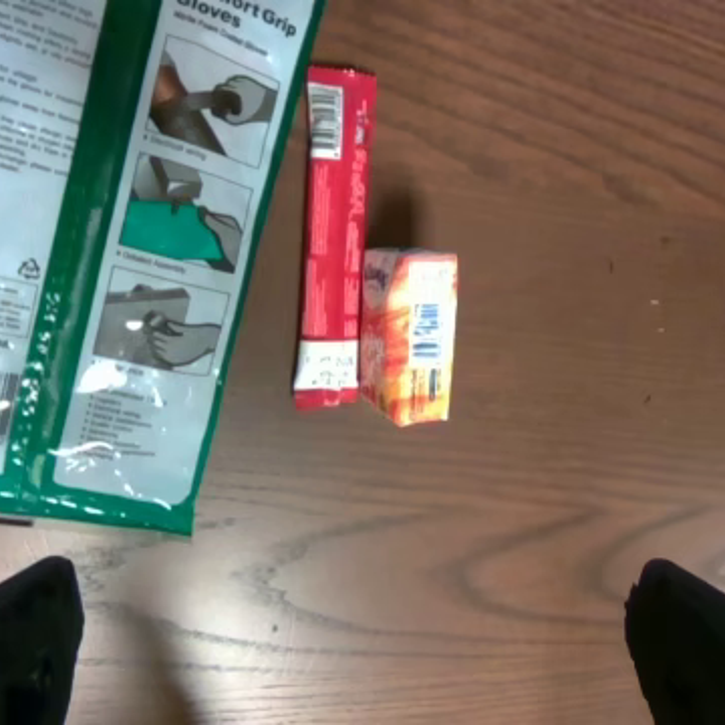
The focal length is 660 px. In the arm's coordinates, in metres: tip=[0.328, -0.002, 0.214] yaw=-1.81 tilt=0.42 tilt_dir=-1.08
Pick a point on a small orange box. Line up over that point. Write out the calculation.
Small orange box: pixel (409, 274)
Spot straight below the gripper: (199, 358)
Offset right in the picture ≈ 0.083 m
Offset up in the picture ≈ 0.038 m
Picture right, in the arm's axes = (cos(yaw), sin(yaw)) = (cos(-1.81), sin(-1.81)) = (-0.237, -0.972)
Picture up, in the arm's axes = (-sin(yaw), cos(yaw)) = (0.972, -0.237)
Move = offset right × picture right + offset up × picture up = 0.083 × (-0.237, -0.972) + 0.038 × (0.972, -0.237) = (0.017, -0.090) m
Target = tip + move = (0.328, -0.002) + (0.017, -0.090) = (0.345, -0.092) m
Length of the move = √(0.017² + (-0.090)²) = 0.092 m
Lined up to begin with (within 0.02 m)? 0.092 ≥ 0.02, so no
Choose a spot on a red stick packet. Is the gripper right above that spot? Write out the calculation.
Red stick packet: pixel (341, 87)
Spot straight below the gripper: (199, 358)
Offset right in the picture ≈ 0.067 m
Offset up in the picture ≈ 0.119 m
Picture right, in the arm's axes = (cos(yaw), sin(yaw)) = (cos(-1.81), sin(-1.81)) = (-0.237, -0.972)
Picture up, in the arm's axes = (-sin(yaw), cos(yaw)) = (0.972, -0.237)
Move = offset right × picture right + offset up × picture up = 0.067 × (-0.237, -0.972) + 0.119 × (0.972, -0.237) = (0.100, -0.093) m
Target = tip + move = (0.328, -0.002) + (0.100, -0.093) = (0.428, -0.095) m
Length of the move = √(0.100² + (-0.093)²) = 0.137 m
Lined up (within 0.02 m)? 0.137 ≥ 0.02, so no
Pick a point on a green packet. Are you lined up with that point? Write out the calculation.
Green packet: pixel (109, 123)
Spot straight below the gripper: (199, 358)
Offset right in the picture ≈ -0.032 m
Offset up in the picture ≈ 0.097 m
Picture right, in the arm's axes = (cos(yaw), sin(yaw)) = (cos(-1.81), sin(-1.81)) = (-0.237, -0.972)
Picture up, in the arm's axes = (-sin(yaw), cos(yaw)) = (0.972, -0.237)
Move = offset right × picture right + offset up × picture up = -0.032 × (-0.237, -0.972) + 0.097 × (0.972, -0.237) = (0.102, 0.008) m
Target = tip + move = (0.328, -0.002) + (0.102, 0.008) = (0.430, 0.006) m
Length of the move = √(0.102² + 0.008²) = 0.102 m
Lined up (within 0.02 m)? 0.102 ≥ 0.02, so no
